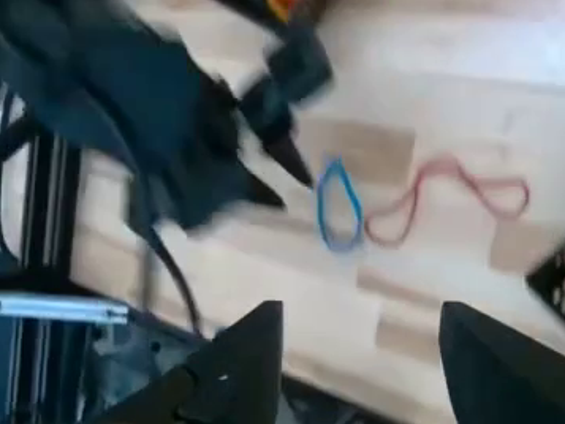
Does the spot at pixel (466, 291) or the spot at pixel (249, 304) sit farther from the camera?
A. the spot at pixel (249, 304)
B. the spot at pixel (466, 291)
A
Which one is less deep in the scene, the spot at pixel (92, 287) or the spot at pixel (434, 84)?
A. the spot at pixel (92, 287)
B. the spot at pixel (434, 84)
B
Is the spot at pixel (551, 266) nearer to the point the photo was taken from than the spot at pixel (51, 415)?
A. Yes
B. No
A
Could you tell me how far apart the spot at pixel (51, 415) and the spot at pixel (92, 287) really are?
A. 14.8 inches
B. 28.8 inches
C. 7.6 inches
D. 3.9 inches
C
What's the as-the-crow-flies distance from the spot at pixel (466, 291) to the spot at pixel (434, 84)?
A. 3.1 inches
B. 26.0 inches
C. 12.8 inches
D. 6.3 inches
D
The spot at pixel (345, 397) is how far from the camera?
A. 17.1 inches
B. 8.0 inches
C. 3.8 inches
A
